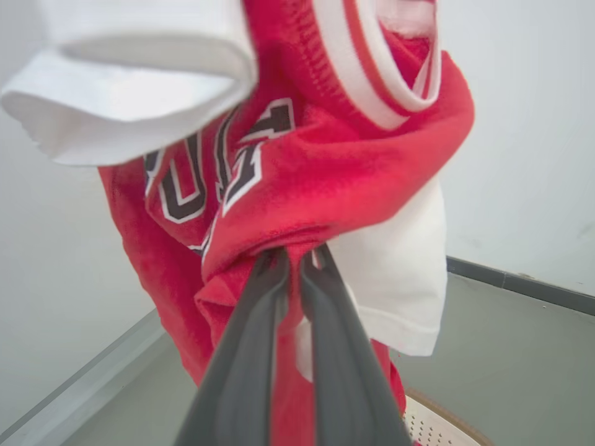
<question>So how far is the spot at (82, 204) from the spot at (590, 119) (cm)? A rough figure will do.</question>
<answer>83 cm</answer>
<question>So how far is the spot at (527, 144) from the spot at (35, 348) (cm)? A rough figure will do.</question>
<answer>94 cm</answer>
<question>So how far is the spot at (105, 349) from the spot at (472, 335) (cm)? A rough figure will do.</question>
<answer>79 cm</answer>
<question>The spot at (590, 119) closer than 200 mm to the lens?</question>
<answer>no</answer>
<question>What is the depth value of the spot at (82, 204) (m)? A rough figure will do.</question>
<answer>0.52 m</answer>
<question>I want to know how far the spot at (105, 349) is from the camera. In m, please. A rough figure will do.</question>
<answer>0.62 m</answer>
